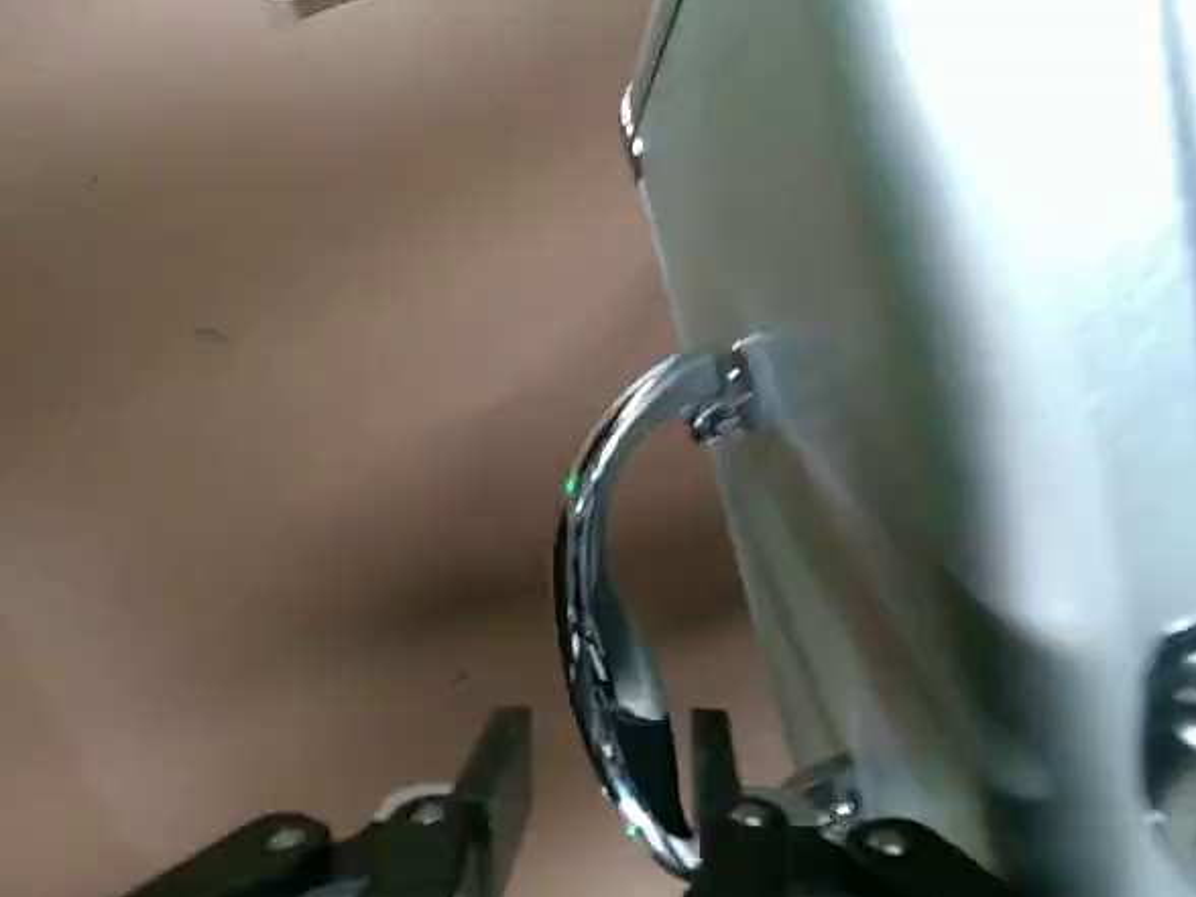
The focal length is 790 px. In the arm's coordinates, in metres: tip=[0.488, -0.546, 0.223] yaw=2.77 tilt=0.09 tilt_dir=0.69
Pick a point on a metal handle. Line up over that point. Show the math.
Metal handle: at (702, 387)
Going straight down, the gripper lands at: (612, 751)
Gap right in the picture: about 0.018 m
Gap up in the picture: about 0.069 m
Picture right, in the arm's axes = (cos(yaw), sin(yaw)) = (cos(2.77), sin(2.77)) = (-0.932, 0.363)
Picture up, in the arm's axes = (-sin(yaw), cos(yaw)) = (-0.363, -0.932)
Move = gap right * picture right + gap up * picture up = 0.018 * (-0.932, 0.363) + 0.069 * (-0.363, -0.932) = (-0.042, -0.058) m
Goal = tip + move = (0.488, -0.546) + (-0.042, -0.058) = (0.446, -0.604) m
Length of the move = sqrt((-0.042)^2 + (-0.058)^2) = 0.072 m
Lined up before the move (within 0.02 m)? 0.072 >= 0.02, so no
